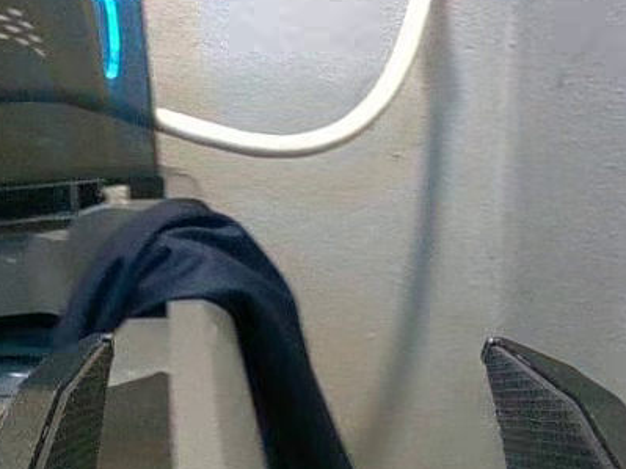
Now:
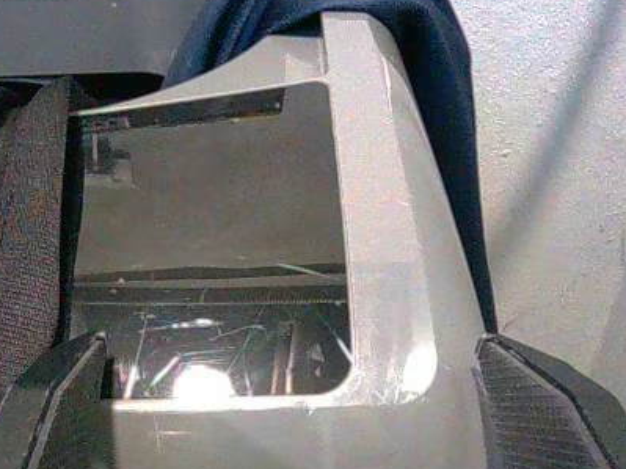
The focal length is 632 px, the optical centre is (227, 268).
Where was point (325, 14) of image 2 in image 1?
[170, 303]
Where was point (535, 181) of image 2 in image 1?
[402, 356]
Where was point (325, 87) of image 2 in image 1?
[166, 375]
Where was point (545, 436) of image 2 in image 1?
on the gripper
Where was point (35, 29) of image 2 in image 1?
out of view
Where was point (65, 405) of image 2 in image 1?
on the gripper
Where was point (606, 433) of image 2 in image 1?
on the gripper
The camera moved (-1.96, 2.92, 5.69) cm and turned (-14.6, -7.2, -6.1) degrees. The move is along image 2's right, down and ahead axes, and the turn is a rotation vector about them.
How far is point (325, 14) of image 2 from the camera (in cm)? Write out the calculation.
Same point in image 1: (170, 303)
Lens distortion: small
With the camera's turn undone = (170, 303) rotated by (14.6, 7.2, 6.1) degrees = (255, 138)
Shift in y = 138 - 14 = 124 px
Pixels from centre = 138 - 268 = -130 px
Depth = (focal length × move down - pixels from centre × move ahead) / shift = (632 × 2.92 - (-130) × 5.69) / 124 = (1845.44 - (-739.7)) / 124 = 2585.14 / 124 = 20.8 cm
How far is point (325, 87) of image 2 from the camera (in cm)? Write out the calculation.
Same point in image 1: (166, 375)
Lens distortion: small
With the camera's turn undone = (166, 375) rotated by (14.6, 7.2, 6.1) degrees = (244, 210)
Shift in y = 210 - 87 = 123 px
Pixels from centre = 210 - 268 = -58 px
Depth = (focal length × move down - pixels from centre × move ahead) / shift = (632 × 2.92 - (-58) × 5.69) / 123 = (1845.44 - (-330.02)) / 123 = 2175.46 / 123 = 17.7 cm
